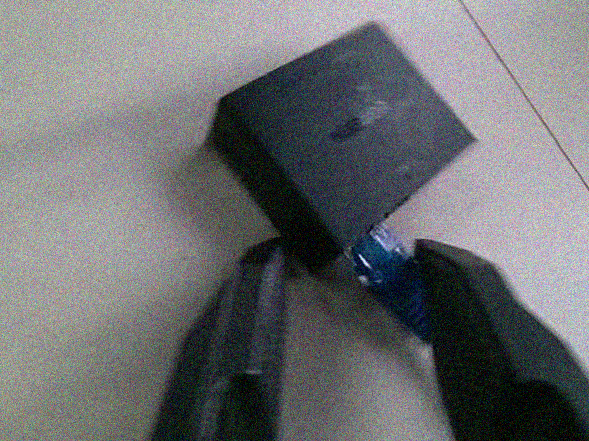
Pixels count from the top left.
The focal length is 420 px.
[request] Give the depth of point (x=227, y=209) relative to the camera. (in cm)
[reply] Approximately 10.5 centimetres
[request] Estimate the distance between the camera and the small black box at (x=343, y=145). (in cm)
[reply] Approximately 9.9 centimetres
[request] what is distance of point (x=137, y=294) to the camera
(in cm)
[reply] Approximately 9.0 centimetres
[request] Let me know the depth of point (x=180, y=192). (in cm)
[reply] Approximately 10.2 centimetres
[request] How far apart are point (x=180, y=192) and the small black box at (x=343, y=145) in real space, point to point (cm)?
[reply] Approximately 4.1 centimetres
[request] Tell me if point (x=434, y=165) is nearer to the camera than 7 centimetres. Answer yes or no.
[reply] No
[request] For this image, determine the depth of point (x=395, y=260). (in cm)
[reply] Approximately 10.2 centimetres
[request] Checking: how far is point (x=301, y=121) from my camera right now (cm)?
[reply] Approximately 9.7 centimetres
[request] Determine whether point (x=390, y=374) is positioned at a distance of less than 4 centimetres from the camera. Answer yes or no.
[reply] No
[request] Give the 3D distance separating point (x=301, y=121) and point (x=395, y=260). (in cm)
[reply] Approximately 4.0 centimetres
